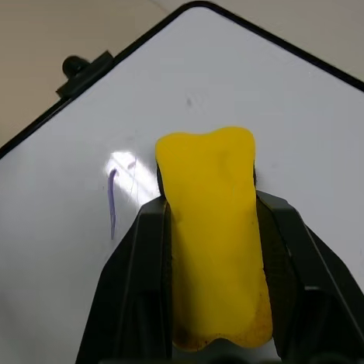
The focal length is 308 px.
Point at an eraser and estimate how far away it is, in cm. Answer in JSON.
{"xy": [209, 223], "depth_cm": 9.3}
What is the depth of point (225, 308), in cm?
8.5
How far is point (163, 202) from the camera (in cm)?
9.5
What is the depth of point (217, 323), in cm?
8.4
